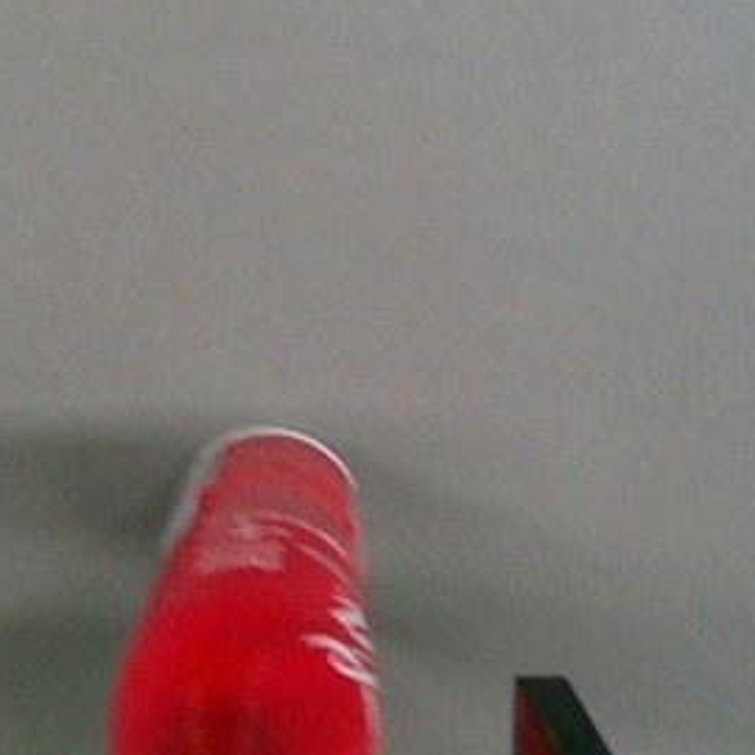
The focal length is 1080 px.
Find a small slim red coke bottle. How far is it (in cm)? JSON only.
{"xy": [247, 720], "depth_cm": 16.5}
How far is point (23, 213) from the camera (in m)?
0.297
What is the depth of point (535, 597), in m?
0.319
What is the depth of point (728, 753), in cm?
32.9
